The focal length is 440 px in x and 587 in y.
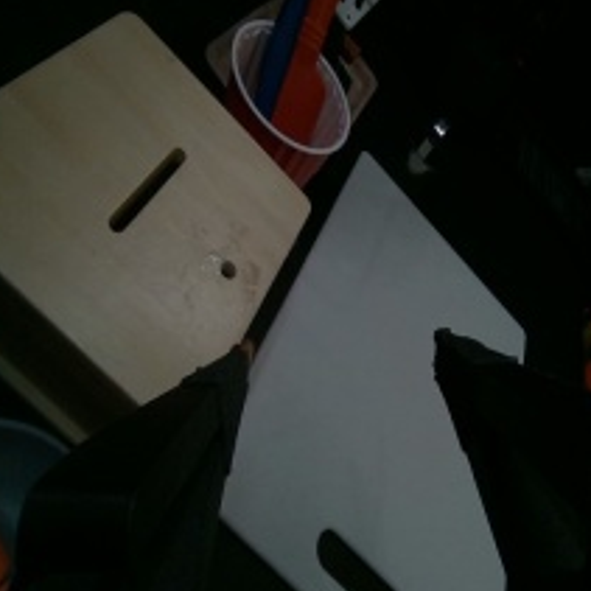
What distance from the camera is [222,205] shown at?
0.840 feet

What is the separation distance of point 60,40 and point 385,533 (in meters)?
0.406

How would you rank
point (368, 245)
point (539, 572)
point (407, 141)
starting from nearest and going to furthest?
1. point (539, 572)
2. point (368, 245)
3. point (407, 141)

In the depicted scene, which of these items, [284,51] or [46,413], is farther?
[284,51]

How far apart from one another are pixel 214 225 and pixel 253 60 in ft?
0.516

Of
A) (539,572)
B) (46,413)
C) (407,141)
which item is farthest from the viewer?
(407,141)

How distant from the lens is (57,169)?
0.215 m

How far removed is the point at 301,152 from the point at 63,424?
8.14 inches

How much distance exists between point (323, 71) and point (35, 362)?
26.4cm

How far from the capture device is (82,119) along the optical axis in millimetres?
232

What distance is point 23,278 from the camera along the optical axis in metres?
0.191

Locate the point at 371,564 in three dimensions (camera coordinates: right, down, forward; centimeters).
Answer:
(5.9, 15.6, 33.5)

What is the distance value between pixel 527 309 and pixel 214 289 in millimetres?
496

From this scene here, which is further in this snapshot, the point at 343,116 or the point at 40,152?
the point at 343,116

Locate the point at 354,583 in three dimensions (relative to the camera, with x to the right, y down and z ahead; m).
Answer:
(0.044, 0.161, 0.323)

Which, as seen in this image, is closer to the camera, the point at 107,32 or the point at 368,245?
the point at 107,32

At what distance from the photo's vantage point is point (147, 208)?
23.1cm

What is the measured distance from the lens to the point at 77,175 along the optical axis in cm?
21.9

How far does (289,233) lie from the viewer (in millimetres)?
273

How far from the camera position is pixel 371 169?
20.26 inches

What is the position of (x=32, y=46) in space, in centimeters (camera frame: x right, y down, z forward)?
(-21.1, -15.0, 35.1)

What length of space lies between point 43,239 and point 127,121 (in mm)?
73

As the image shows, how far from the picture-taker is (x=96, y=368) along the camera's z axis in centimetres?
19.3
